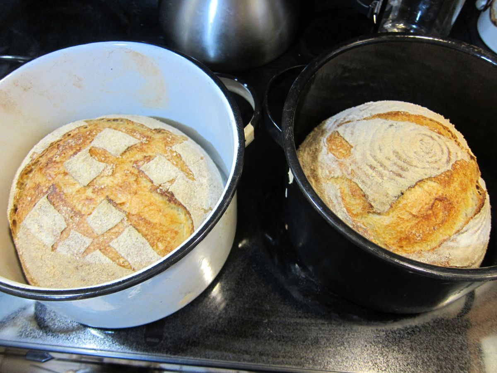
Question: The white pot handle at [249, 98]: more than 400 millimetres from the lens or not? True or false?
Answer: true

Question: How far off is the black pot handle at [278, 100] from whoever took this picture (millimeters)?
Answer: 605 millimetres

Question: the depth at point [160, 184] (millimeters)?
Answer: 487 millimetres

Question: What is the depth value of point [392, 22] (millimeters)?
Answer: 628 millimetres

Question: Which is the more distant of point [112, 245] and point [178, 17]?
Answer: point [178, 17]

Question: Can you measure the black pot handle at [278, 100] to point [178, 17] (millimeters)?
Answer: 147 millimetres

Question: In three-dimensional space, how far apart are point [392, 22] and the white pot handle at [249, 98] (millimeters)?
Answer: 235 millimetres

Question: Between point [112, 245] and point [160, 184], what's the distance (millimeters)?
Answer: 73 millimetres

